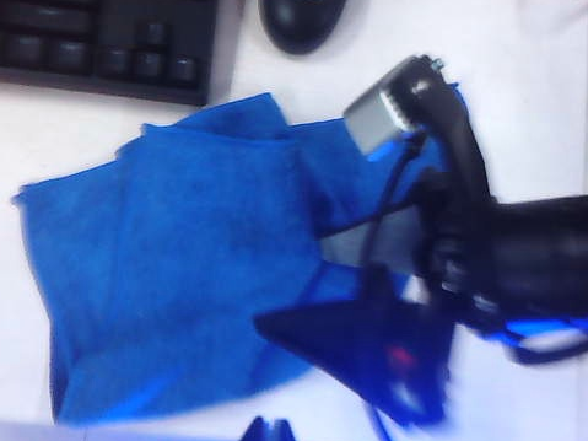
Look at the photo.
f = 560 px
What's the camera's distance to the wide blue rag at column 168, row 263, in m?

0.331 m.

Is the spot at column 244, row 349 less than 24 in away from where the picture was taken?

Yes.

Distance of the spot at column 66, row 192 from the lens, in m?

0.346 m.

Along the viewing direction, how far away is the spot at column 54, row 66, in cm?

33.7 cm.

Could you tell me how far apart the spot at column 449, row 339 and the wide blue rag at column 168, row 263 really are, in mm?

176 mm.

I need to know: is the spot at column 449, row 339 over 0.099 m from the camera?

Yes.

